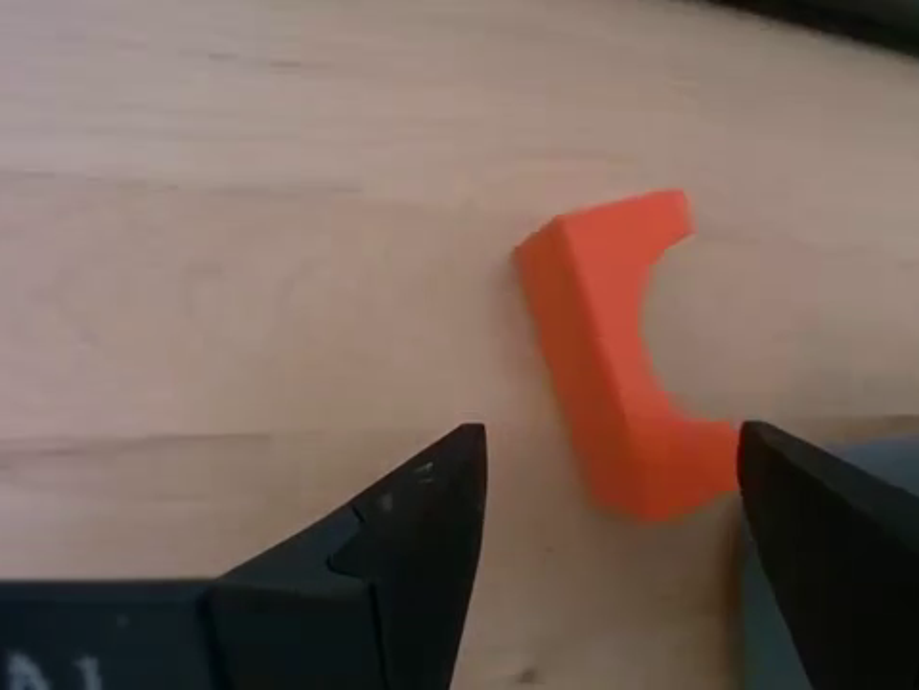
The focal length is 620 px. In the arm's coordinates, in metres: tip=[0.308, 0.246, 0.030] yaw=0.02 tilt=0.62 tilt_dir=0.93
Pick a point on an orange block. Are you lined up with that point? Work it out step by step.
Orange block: at (621, 365)
Going straight down, the gripper lands at: (542, 454)
Offset right in the picture ≈ 0.007 m
Offset up in the picture ≈ 0.017 m
Picture right, in the arm's axes = (cos(yaw), sin(yaw)) = (cos(0.02), sin(0.02)) = (1.000, 0.020)
Picture up, in the arm's axes = (-sin(yaw), cos(yaw)) = (-0.020, 1.000)
Move = offset right × picture right + offset up × picture up = 0.007 × (1.000, 0.020) + 0.017 × (-0.020, 1.000) = (0.007, 0.017) m
Target = tip + move = (0.308, 0.246) + (0.007, 0.017) = (0.315, 0.263) m
Distance to move = √(0.007² + 0.017²) = 0.018 m
Lined up (within 0.02 m)? 0.018 < 0.02, so yes
